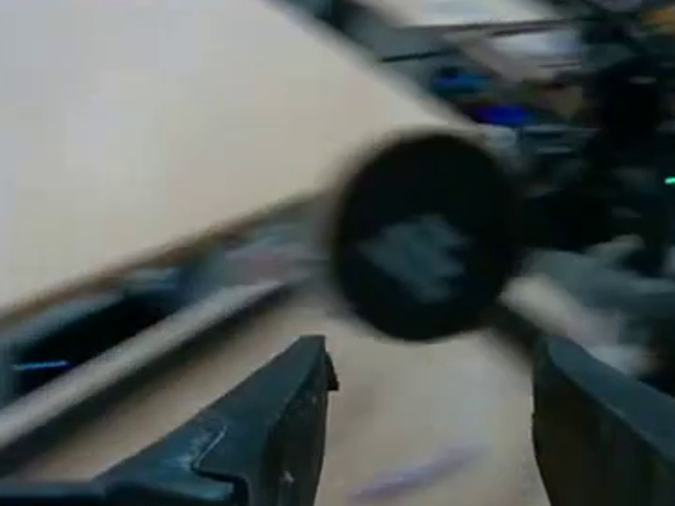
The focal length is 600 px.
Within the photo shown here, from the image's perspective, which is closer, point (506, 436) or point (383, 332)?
point (383, 332)

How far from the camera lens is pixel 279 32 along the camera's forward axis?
1284mm

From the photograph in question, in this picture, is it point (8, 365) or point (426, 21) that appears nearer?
point (8, 365)

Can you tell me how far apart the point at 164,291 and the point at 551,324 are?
18.55 inches

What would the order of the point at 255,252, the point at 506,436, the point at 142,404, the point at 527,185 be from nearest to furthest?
the point at 527,185 → the point at 142,404 → the point at 506,436 → the point at 255,252

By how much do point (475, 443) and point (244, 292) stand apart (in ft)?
0.873

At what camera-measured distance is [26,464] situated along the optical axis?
407 mm

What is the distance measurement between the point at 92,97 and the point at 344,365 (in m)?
0.516

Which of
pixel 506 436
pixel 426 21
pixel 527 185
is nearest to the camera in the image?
pixel 527 185

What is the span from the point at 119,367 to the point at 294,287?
211 mm

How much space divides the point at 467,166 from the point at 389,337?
0.118 meters

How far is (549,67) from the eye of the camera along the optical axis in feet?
6.926

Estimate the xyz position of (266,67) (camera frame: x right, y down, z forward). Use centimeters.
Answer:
(-12.7, -33.9, 111.4)

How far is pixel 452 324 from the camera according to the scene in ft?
1.255

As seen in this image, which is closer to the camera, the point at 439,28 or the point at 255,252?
the point at 255,252

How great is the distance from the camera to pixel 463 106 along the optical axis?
96.97 inches

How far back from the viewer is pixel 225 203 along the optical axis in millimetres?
749

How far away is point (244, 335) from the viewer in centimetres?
56.6

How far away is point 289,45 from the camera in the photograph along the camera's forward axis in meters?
1.243

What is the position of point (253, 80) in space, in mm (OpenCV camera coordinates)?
(-142, -296, 1050)

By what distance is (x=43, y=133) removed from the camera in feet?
2.369

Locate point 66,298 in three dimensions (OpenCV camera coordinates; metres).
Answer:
(-0.249, 0.042, 0.570)

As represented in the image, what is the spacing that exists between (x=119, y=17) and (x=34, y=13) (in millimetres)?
144
